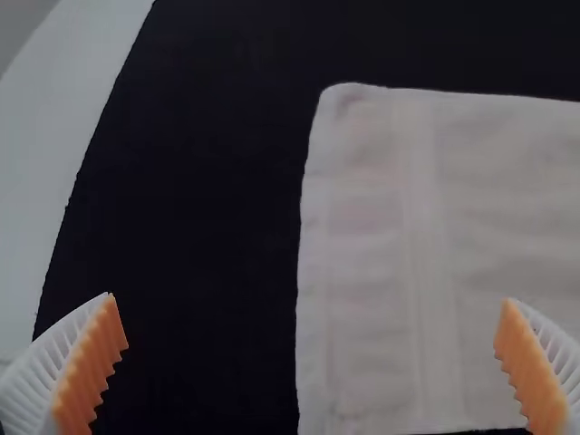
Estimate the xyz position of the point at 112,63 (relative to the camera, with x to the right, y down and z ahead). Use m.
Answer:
(-0.221, -0.180, 0.486)

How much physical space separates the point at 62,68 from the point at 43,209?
9.75 inches

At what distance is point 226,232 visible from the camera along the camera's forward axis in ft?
1.052

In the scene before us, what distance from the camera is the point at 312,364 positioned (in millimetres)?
255

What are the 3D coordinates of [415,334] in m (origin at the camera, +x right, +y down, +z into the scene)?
(0.055, 0.058, 0.259)

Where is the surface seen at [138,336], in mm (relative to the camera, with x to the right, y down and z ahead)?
(-104, 66, 277)

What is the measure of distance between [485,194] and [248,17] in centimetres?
33.4

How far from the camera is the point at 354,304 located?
27.3cm

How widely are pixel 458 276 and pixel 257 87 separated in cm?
24.2

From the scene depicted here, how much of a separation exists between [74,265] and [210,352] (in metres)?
0.128

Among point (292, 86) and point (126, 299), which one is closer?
point (126, 299)

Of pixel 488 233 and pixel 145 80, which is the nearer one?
pixel 488 233

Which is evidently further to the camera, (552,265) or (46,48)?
(46,48)

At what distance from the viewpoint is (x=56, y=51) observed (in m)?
0.542

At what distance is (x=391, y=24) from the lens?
0.452 metres

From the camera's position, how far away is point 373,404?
0.782 feet

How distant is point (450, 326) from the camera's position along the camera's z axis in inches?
10.23

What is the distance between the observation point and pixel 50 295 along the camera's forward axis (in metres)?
0.298

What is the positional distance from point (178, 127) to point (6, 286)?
196 millimetres

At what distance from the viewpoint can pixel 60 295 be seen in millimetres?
299

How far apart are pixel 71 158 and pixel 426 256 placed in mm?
309
